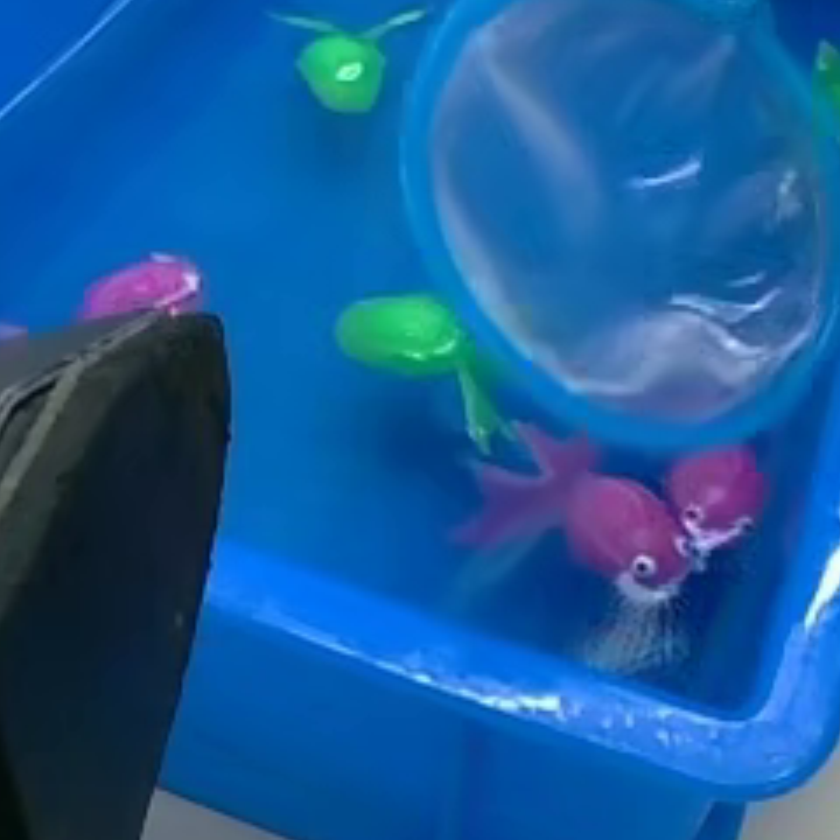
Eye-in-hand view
> The pink fish located at (715, 488) from the green fish located at (404, 330), distance? I need it in m. Tell me briefly.
About 0.05 m.
